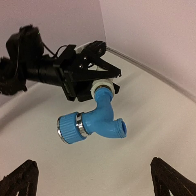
1. How far apart are the jaw tips and the blue tap at pixel (x=95, y=123), in metres? No need to be exact. Digits only.
0.06
2. How far in the gripper's pointing direction does the white fitting at pixel (x=102, y=85) lie beyond the fingertips, in metres? No need to be exact. Digits only.
0.14
